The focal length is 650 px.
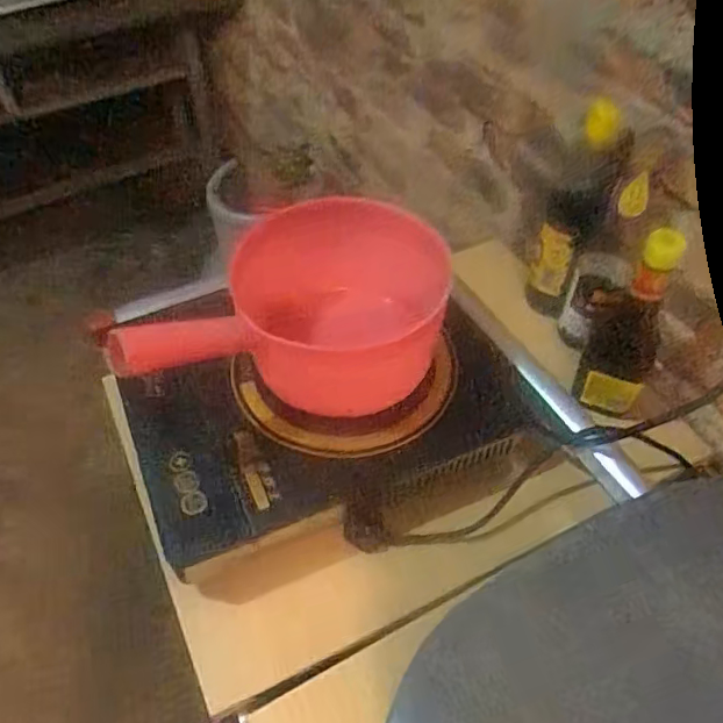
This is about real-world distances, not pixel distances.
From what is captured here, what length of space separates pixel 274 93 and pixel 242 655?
4.911 ft

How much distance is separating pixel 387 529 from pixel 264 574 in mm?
118

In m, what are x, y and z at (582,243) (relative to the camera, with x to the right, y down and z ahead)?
(0.235, -0.125, 0.691)

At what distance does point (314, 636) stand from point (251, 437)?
0.587 feet

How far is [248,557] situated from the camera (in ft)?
1.911

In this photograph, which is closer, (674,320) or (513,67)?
(674,320)

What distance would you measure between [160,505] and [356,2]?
868mm

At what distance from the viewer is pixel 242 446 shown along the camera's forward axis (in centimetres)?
59.0

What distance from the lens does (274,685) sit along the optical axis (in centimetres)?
52.7

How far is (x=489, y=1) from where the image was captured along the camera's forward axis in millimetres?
772

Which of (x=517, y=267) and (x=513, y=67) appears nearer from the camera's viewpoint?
(x=513, y=67)

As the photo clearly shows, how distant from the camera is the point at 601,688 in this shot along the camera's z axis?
0.303 m

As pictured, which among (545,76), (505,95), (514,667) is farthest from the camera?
(505,95)

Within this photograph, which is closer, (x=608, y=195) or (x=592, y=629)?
(x=592, y=629)

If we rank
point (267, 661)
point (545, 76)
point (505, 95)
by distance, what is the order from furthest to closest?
point (505, 95) > point (545, 76) > point (267, 661)

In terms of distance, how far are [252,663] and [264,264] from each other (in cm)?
36.3

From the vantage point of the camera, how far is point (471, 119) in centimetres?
91.1

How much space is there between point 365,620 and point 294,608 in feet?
0.205

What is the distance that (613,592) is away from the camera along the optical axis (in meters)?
0.332

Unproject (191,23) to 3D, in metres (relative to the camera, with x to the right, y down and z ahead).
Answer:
(-0.425, -0.843, 1.623)

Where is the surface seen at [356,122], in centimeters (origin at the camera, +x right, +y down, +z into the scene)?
(-1.0, -45.7, 124.5)

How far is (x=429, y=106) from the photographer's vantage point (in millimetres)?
973

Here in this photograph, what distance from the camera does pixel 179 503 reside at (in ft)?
1.813
